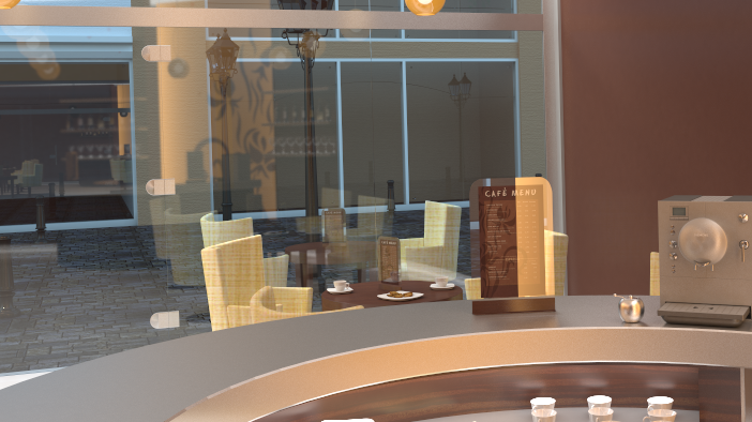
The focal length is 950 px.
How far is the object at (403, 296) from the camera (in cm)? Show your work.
Endpoints: (376, 296), (423, 295)
Actual span: about 27.4 cm
Span in the image = sqrt((423 - 376)^2 + (296 - 295)^2) = 47 px
Depth = focal length * actual span / span in the image = 950 * 27.4 / 47 = 553.8 cm
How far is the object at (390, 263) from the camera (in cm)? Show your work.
Endpoints: (389, 236), (389, 283)
Actual span: about 29.3 cm
Span in the image = 283 - 236 = 47 px
Depth = focal length * actual span / span in the image = 950 * 29.3 / 47 = 592.2 cm
